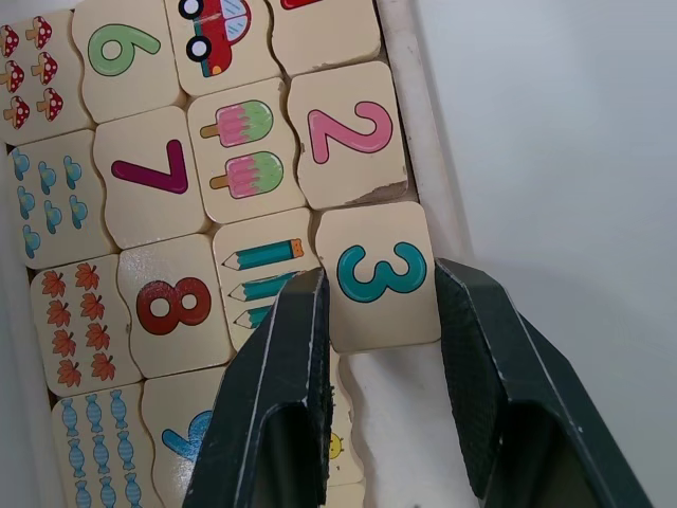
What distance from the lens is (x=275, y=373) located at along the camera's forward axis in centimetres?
6.5

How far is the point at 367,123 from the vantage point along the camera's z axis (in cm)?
10.9

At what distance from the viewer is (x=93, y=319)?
11.6 cm

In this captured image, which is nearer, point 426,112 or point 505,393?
point 505,393

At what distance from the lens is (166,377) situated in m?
0.113

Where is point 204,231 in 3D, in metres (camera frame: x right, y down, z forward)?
(-0.036, -0.006, 0.113)

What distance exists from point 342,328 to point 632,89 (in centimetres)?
9.9

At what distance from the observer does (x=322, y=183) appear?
10.9 centimetres

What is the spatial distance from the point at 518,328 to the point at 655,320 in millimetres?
65

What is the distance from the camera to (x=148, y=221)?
115 millimetres

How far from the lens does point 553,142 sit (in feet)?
0.360

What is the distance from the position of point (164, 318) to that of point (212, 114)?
57 millimetres

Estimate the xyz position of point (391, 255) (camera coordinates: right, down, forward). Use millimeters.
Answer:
(13, 1, 101)

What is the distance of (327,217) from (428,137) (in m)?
0.035

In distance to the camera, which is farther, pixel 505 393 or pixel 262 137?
pixel 262 137

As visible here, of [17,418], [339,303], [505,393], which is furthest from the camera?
[17,418]

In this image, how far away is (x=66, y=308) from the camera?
0.117 meters

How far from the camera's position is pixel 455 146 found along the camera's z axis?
11.1 cm

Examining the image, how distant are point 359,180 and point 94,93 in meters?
0.080

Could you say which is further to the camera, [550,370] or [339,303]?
[339,303]

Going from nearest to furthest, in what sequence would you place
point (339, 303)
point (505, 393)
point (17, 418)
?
point (505, 393)
point (339, 303)
point (17, 418)

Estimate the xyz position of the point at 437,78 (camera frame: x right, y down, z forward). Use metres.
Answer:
(0.027, -0.046, 0.111)

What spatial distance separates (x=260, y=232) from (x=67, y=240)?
0.057 m
